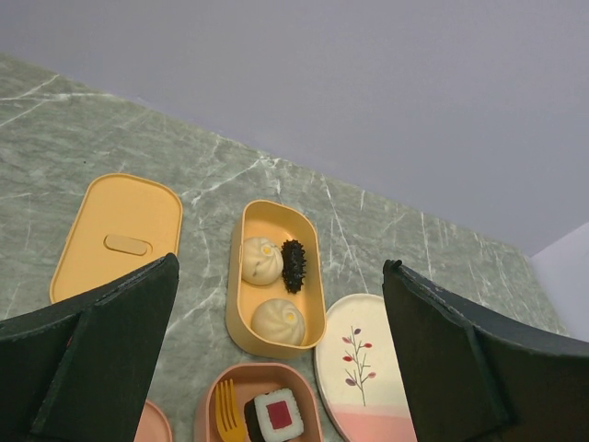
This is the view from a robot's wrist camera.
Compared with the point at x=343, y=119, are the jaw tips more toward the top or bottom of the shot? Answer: The jaw tips are closer to the bottom edge than the point at x=343, y=119.
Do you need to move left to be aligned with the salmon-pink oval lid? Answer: Yes
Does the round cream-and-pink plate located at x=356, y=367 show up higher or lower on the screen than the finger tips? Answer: The round cream-and-pink plate located at x=356, y=367 is lower in the photo.
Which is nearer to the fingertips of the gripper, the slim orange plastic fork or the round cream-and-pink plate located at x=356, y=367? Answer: Go with the slim orange plastic fork.
